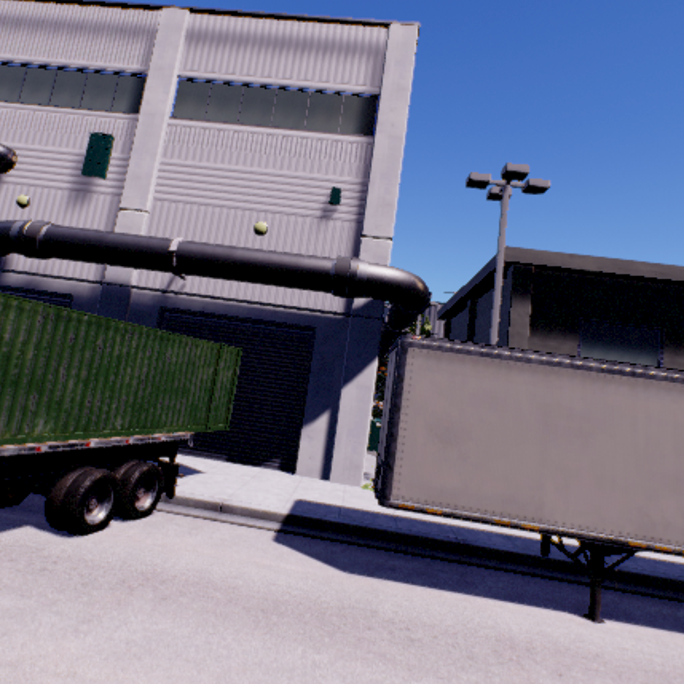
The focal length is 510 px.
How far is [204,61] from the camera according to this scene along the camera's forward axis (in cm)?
1670

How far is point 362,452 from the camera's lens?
15227 millimetres

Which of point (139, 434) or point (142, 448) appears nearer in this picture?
point (139, 434)

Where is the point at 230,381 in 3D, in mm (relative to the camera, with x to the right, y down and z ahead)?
(-2951, 999, 13418)

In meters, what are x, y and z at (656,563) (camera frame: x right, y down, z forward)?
(6.68, 4.67, 11.70)

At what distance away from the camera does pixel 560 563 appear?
10.7 metres

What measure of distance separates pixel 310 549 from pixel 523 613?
3.68 metres

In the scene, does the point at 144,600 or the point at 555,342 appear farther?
the point at 555,342

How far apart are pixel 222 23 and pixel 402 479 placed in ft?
54.2

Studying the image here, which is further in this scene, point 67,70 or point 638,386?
point 67,70

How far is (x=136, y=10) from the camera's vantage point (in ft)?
55.6

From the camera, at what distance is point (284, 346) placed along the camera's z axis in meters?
16.1

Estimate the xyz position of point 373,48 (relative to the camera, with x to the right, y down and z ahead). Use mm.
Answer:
(1074, -9972, 16542)

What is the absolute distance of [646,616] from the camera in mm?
9176

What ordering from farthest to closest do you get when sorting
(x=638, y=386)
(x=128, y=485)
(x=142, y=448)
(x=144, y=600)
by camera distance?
(x=142, y=448) → (x=128, y=485) → (x=638, y=386) → (x=144, y=600)

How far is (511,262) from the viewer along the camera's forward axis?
2536cm

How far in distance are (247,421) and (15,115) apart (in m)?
13.4

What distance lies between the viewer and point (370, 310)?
613 inches

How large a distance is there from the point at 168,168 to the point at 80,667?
1477 centimetres

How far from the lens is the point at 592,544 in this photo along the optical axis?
338 inches

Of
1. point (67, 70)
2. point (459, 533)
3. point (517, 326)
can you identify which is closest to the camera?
point (459, 533)

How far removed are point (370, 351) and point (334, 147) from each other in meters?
6.80

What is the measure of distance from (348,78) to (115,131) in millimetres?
8144
